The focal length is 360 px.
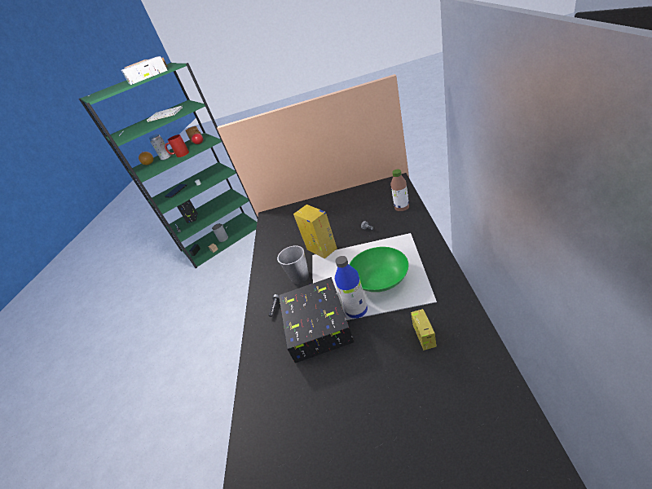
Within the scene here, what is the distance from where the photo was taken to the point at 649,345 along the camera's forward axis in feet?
2.045

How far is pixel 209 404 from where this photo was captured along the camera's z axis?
5.216 ft

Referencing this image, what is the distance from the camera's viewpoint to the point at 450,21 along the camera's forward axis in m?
1.117

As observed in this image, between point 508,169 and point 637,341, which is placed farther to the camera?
point 508,169

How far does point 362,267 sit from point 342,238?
200 millimetres

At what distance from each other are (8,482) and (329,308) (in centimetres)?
174.4

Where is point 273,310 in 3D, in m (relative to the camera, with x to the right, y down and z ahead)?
(-0.157, 0.198, 1.064)

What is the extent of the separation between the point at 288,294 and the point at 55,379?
176.8cm

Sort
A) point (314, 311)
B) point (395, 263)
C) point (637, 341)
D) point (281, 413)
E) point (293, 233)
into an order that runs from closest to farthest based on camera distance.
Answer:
1. point (637, 341)
2. point (281, 413)
3. point (314, 311)
4. point (395, 263)
5. point (293, 233)

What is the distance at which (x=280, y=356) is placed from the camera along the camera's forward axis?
94.6 cm

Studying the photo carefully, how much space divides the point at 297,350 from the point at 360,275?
0.314m

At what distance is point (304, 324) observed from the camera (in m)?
0.920

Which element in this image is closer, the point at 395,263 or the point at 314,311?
the point at 314,311

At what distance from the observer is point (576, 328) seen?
84.4 cm

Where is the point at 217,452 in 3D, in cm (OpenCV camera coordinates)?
(-43.2, 82.6, 141.5)

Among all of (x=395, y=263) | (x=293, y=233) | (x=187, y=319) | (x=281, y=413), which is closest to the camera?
(x=281, y=413)

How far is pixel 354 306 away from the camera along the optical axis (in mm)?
944

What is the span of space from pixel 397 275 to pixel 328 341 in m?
0.299

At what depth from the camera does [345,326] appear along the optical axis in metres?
0.882

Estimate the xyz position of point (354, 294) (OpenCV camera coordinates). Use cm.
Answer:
(7.5, 12.9, 92.0)

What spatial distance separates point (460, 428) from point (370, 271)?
49.6 cm

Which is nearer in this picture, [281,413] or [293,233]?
[281,413]

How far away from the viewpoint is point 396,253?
1.076 m
